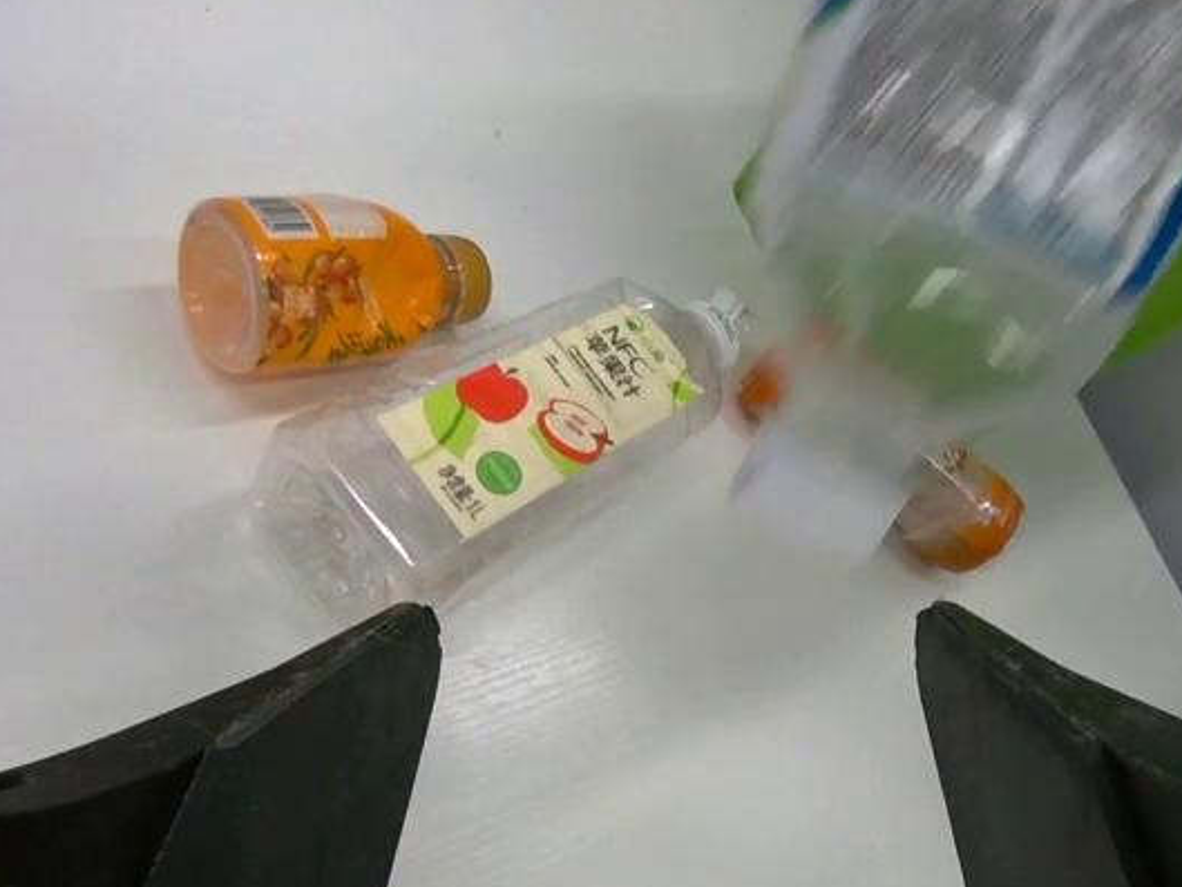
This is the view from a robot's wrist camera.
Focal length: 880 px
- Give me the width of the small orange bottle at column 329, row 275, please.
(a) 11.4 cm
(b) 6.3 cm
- b
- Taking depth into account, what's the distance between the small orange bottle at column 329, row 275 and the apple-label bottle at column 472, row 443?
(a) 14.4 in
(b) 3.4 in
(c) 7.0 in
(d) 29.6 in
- b
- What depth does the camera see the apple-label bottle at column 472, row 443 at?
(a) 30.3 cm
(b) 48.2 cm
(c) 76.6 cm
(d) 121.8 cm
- a
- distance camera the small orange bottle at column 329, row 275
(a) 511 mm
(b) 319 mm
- b
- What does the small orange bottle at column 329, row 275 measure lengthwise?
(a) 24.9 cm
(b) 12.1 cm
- b
